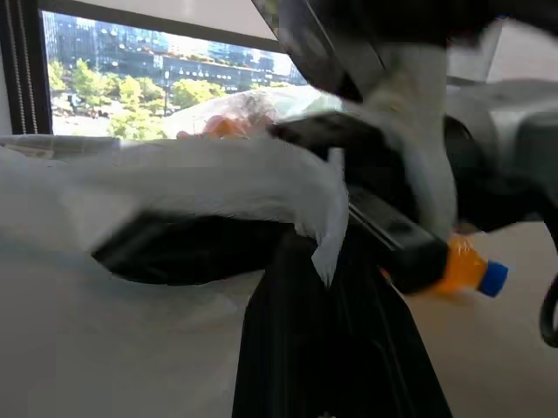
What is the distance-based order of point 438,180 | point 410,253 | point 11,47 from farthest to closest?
point 11,47 > point 438,180 > point 410,253

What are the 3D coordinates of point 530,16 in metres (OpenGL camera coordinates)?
(0.077, 0.060, -0.104)

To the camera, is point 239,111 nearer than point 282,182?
No

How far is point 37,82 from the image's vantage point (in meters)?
0.607

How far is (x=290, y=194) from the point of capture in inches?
3.68

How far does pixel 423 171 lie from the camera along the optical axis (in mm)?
113

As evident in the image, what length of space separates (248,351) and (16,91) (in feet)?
2.456

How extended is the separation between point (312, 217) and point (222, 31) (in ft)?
2.581

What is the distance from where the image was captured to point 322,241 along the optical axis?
0.077 meters

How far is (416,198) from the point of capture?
0.115 m

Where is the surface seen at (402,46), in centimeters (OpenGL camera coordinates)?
(4.0, 5.4, -11.1)

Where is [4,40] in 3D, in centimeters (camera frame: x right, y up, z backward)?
(-46.7, 29.1, -57.6)

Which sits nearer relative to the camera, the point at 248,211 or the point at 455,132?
the point at 248,211

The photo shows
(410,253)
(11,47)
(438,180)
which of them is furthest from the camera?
(11,47)

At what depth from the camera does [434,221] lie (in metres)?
0.113

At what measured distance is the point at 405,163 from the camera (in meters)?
0.116

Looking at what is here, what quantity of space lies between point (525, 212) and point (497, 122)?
4.3 centimetres

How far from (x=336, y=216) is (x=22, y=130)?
2.423ft

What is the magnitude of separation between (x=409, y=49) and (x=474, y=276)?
218mm

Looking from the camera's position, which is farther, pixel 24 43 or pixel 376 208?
pixel 24 43

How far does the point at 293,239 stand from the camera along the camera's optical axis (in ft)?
0.254

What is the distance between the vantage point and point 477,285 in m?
0.266
